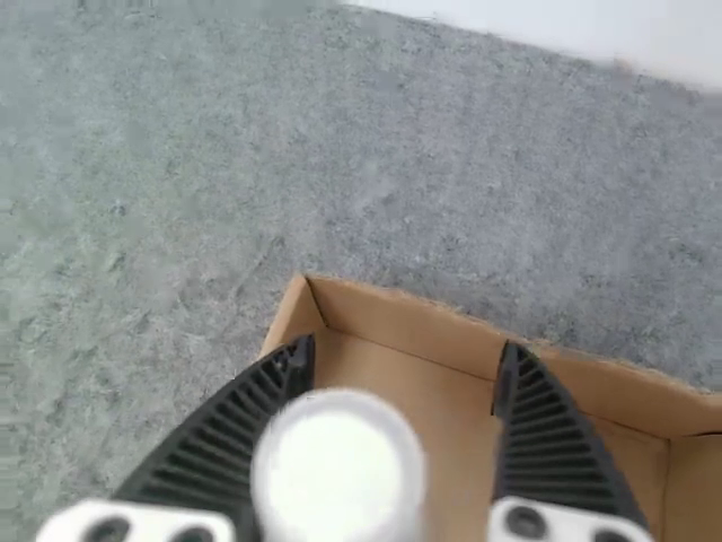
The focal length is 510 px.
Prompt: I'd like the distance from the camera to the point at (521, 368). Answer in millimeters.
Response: Maybe 115 mm.

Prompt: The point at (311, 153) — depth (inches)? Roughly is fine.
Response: Approximately 12 in.

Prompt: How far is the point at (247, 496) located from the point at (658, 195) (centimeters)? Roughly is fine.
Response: My estimate is 28 cm.

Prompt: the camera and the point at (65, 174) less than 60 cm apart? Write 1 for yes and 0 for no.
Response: 1

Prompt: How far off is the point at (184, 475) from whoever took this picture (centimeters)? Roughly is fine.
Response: The point at (184, 475) sits about 9 cm away.

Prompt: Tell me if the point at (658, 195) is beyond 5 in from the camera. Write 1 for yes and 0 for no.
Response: 1

